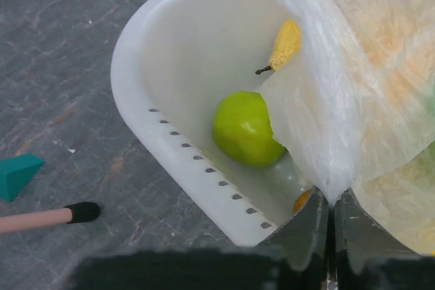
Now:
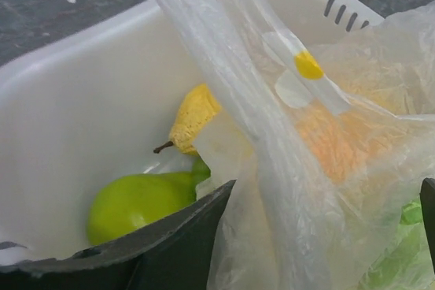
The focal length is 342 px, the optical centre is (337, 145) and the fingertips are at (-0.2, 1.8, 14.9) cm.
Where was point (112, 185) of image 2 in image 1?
[226, 98]
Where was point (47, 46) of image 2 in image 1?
out of view
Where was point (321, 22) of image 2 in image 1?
out of view
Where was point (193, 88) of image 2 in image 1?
[285, 22]
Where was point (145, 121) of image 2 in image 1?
[249, 48]
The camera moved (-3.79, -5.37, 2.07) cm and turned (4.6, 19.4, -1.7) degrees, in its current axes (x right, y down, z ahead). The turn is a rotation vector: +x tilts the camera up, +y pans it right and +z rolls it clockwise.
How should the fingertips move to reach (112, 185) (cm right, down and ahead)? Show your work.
Same point in image 1: (226, 98)
Lens distortion: small
Without the rotation = (226, 98) rotated by (-4.6, -19.4, 1.7) degrees = (79, 114)
Shift in y = 114 − 185 = -71 px
Pixels from centre = 114 − 145 = -31 px
Depth = (focal length × move down − pixels from centre × move ahead) / shift = (342 × (-5.37) − (-31) × 2.07) / (-71) = (-1836.54 − (-64.17)) / (-71) = -1772.37 / (-71) = 25.0 cm
Right of the camera ≈ -16.6 cm
Down from the camera ≈ 2.9 cm
Offset = (right, down, depth) − fingertips = (-16.6, 2.9, 25.0) − (-0.2, 1.8, 14.9) = (-16.4, 1.1, 10.1) cm
Would the fingertips close on that exact spot? no
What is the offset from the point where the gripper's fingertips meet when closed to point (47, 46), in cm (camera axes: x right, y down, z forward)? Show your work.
Same point in image 1: out of view, so can't triangulate
Estimated depth ≈ 19.6 cm
Right of the camera ≈ -16.8 cm
Down from the camera ≈ -5.7 cm
Offset = (right, down, depth) − fingertips = (-16.8, -5.7, 19.6) − (-0.2, 1.8, 14.9) = (-16.6, -7.5, 4.7) cm
Would the fingertips close on that exact spot? no
